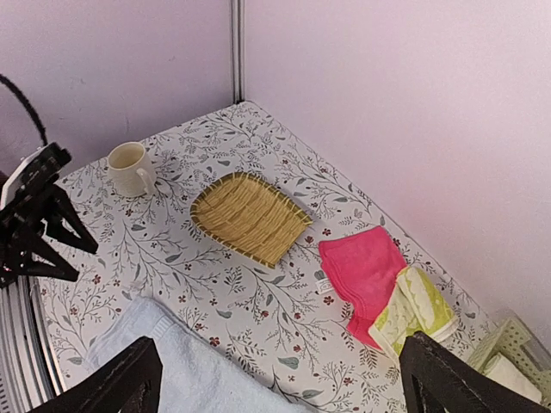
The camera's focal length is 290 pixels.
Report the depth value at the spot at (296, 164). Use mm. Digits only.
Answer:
686
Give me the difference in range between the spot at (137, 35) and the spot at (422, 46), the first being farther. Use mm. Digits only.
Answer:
216
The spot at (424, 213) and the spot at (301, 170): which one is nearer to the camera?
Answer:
spot at (424, 213)
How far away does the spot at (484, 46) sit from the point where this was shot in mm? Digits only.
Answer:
284
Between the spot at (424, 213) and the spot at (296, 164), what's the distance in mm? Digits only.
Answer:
314
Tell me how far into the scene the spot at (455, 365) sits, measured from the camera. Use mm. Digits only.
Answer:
64
